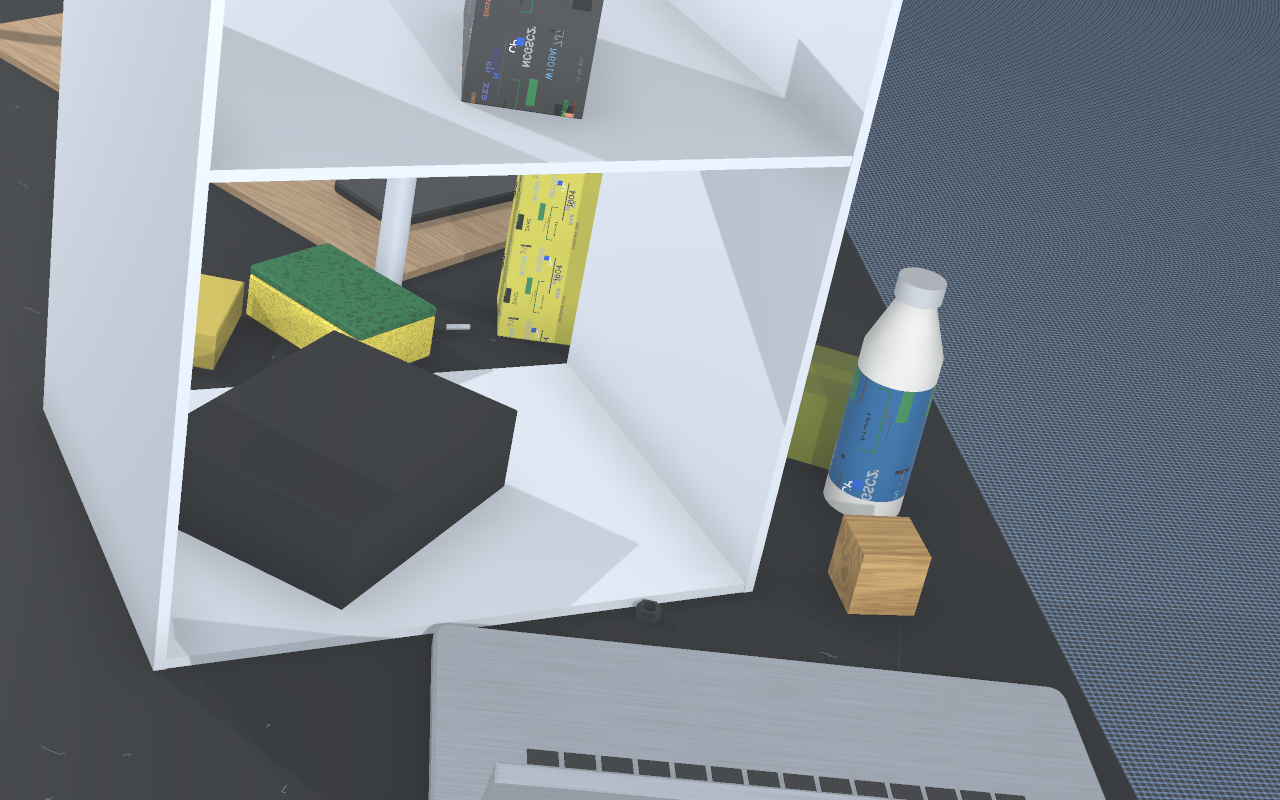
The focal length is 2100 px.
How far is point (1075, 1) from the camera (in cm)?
558.2
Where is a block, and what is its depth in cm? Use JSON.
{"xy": [879, 565], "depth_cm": 122.4}
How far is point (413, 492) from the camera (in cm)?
116.4
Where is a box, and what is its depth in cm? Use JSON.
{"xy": [339, 465], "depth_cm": 116.2}
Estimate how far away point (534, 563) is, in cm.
121.2
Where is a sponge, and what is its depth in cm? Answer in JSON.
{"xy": [338, 303], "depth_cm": 137.5}
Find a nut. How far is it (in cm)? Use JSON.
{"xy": [648, 611], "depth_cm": 119.0}
